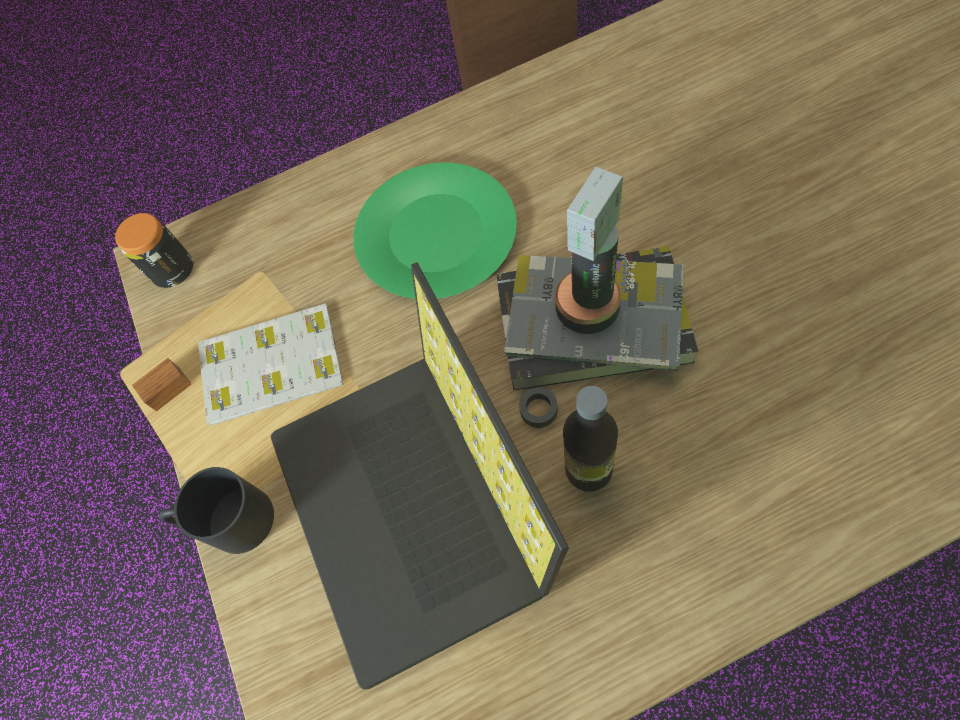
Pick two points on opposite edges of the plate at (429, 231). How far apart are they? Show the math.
Actual size ≈ 24.8 cm
Edges: (354, 231), (515, 231)
Apparent size = 515 − 354 = 161 px
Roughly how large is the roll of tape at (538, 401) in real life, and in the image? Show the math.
Actual size ≈ 5.4 cm
Edges: (538, 387), (538, 427)
Apparent size = 427 − 387 = 40 px
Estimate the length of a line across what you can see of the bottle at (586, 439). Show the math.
Actual size ≈ 5.7 cm
Edges: (563, 439), (617, 439)
Apparent size = 617 − 563 = 54 px
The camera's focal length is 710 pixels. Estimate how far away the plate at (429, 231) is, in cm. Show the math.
Distance from the camera = focal length × actual size ÷ apparent size = 710 × 24.8 ÷ 161 = 109.4 cm
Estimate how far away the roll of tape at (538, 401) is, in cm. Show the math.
Distance from the camera = focal length × actual size ÷ apparent size = 710 × 5.4 ÷ 40 = 95.9 cm
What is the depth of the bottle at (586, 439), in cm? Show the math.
Distance from the camera = focal length × actual size ÷ apparent size = 710 × 5.7 ÷ 54 = 74.9 cm
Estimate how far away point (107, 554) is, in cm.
188.8
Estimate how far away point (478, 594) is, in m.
0.85
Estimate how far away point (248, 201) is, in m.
1.17
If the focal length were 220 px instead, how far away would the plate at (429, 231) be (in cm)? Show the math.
Distance from the camera = focal length × actual size ÷ apparent size = 220 × 24.8 ÷ 161 = 33.9 cm
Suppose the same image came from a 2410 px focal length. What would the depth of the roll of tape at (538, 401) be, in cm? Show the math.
Distance from the camera = focal length × actual size ÷ apparent size = 2410 × 5.4 ÷ 40 = 325.4 cm
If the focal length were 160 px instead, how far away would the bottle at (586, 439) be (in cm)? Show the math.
Distance from the camera = focal length × actual size ÷ apparent size = 160 × 5.7 ÷ 54 = 16.9 cm
